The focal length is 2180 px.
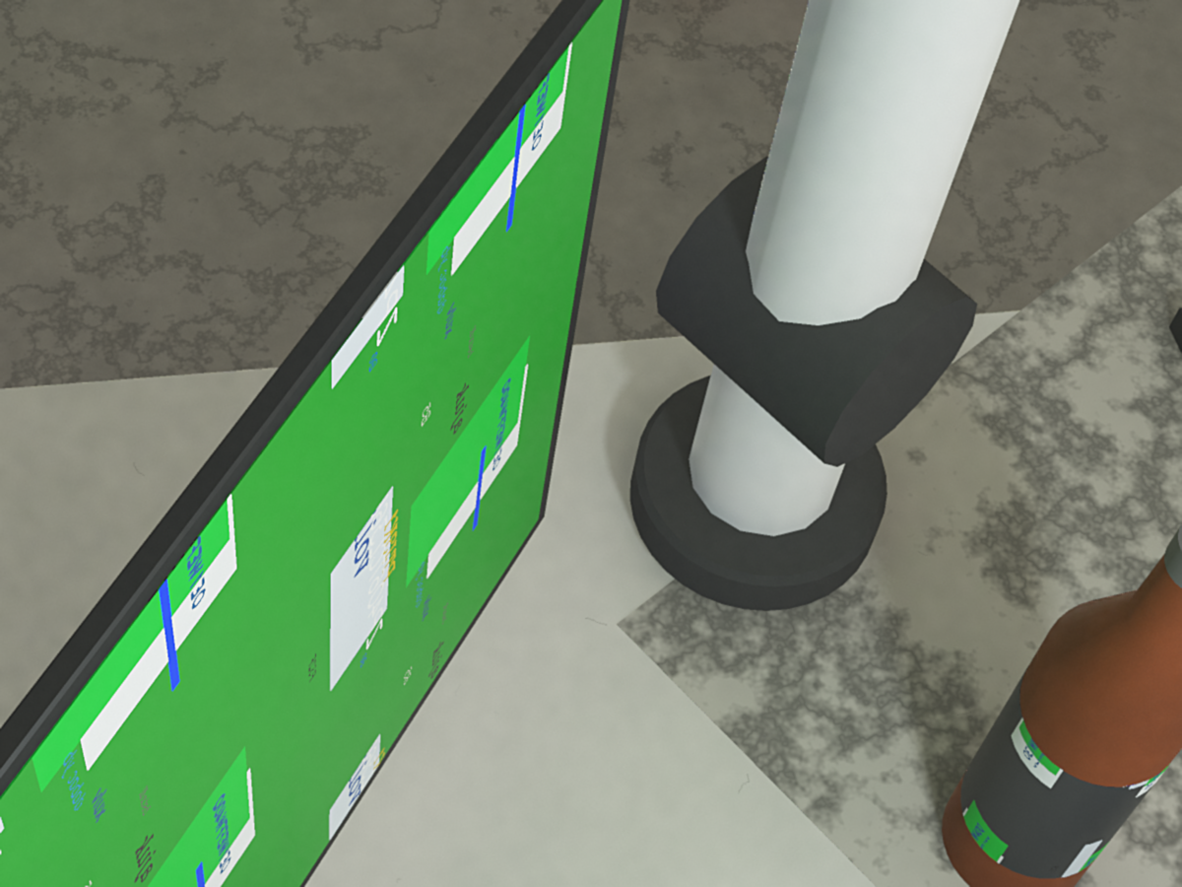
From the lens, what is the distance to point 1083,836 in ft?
3.345

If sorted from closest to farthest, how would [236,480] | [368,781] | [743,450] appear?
[236,480] → [368,781] → [743,450]

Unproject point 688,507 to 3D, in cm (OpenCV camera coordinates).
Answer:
(5.2, 3.4, 116.4)

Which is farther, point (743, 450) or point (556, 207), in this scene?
point (743, 450)

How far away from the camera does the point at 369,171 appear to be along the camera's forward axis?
7.928 ft

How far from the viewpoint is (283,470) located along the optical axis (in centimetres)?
62.8

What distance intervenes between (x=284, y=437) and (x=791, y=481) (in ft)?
1.752

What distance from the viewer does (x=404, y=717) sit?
3.097ft

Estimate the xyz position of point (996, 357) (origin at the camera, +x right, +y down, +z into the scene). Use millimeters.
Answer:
(239, -51, 1284)

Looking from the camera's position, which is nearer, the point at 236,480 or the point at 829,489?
the point at 236,480

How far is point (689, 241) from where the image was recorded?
103.0 cm

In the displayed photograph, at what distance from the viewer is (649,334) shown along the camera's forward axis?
2335 millimetres

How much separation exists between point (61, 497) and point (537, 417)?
0.370 m

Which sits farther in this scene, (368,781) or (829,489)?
(829,489)

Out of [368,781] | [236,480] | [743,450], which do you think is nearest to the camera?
[236,480]

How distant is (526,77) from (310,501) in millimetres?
147

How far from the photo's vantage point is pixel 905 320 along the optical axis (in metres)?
0.993

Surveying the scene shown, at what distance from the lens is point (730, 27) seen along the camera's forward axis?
2592 mm

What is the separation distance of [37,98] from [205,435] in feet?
4.412

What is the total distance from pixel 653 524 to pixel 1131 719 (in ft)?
1.025

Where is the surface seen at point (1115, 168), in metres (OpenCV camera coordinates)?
(0.610, -0.320, 2.533)

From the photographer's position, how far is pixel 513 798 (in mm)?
1102
